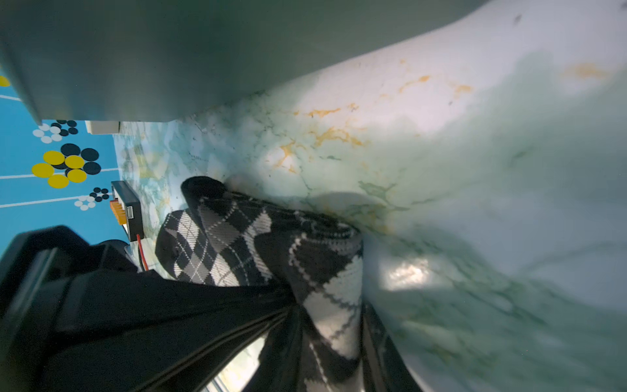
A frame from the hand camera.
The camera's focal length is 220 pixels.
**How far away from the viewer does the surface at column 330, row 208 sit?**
10.3 cm.

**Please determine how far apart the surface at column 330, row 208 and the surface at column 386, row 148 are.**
3.7 cm.

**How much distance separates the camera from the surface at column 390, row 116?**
7.9 cm.

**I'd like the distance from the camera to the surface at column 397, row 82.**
7.6 cm.

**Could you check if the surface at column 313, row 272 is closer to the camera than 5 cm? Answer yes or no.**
No.

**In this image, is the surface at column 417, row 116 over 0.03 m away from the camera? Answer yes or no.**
Yes.

